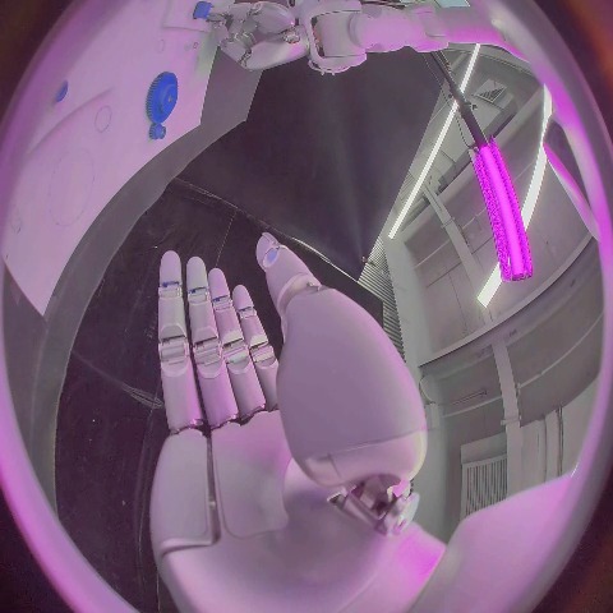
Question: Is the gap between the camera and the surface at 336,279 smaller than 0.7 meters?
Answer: No

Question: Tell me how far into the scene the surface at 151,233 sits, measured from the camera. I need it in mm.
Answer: 604 millimeters

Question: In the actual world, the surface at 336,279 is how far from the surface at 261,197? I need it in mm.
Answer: 600 millimeters

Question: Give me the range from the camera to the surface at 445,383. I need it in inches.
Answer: 61.2 inches

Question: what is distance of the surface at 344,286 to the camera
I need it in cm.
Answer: 106.7 centimeters

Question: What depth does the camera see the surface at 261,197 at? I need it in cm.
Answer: 90.5 centimeters

